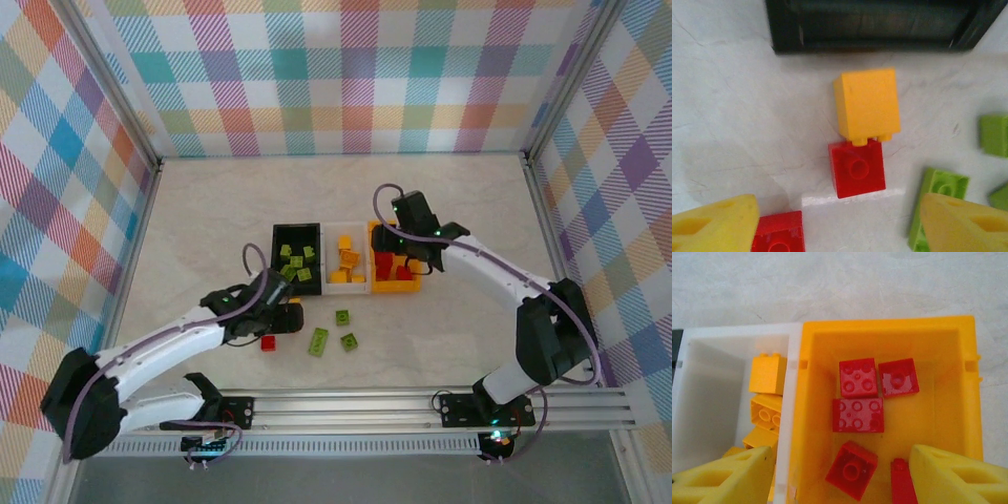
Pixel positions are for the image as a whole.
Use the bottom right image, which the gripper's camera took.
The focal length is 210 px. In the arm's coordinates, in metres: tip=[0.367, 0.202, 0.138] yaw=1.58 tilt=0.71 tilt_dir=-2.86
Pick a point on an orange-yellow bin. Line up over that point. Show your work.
Orange-yellow bin: at (813, 409)
Going straight down, the gripper lands at: (867, 438)
Offset right in the picture ≈ -0.034 m
Offset up in the picture ≈ 0.026 m
Picture right, in the arm's axes = (cos(yaw), sin(yaw)) = (cos(1.58), sin(1.58)) = (-0.009, 1.000)
Picture up, in the arm's axes = (-sin(yaw), cos(yaw)) = (-1.000, -0.009)
Move = offset right * picture right + offset up * picture up = -0.034 * (-0.009, 1.000) + 0.026 * (-1.000, -0.009) = (-0.026, -0.034) m
Goal = tip + move = (0.367, 0.202) + (-0.026, -0.034) = (0.341, 0.168) m
Distance to move = sqrt((-0.026)^2 + (-0.034)^2) = 0.043 m
Lined up already (within 0.02 m)? 0.043 >= 0.02, so no
